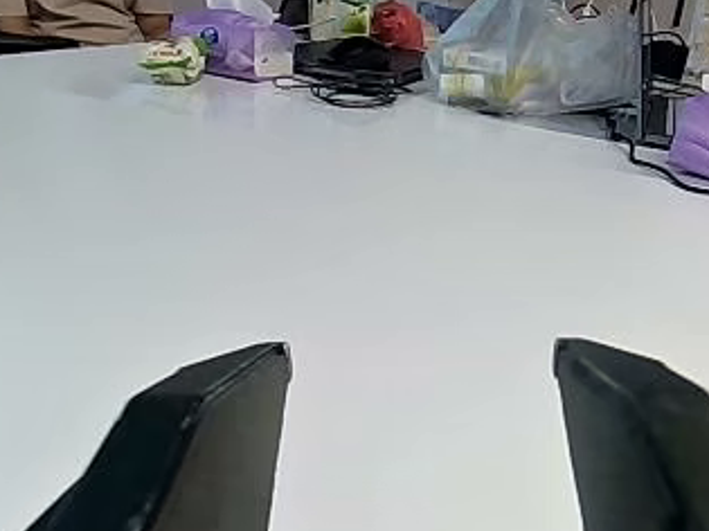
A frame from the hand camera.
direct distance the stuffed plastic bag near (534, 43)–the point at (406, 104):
164 mm
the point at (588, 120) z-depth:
821 mm
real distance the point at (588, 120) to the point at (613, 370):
808 mm
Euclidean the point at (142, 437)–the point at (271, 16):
884 mm
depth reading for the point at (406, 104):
830 mm
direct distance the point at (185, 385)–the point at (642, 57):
778 mm
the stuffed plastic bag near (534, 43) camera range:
795 mm
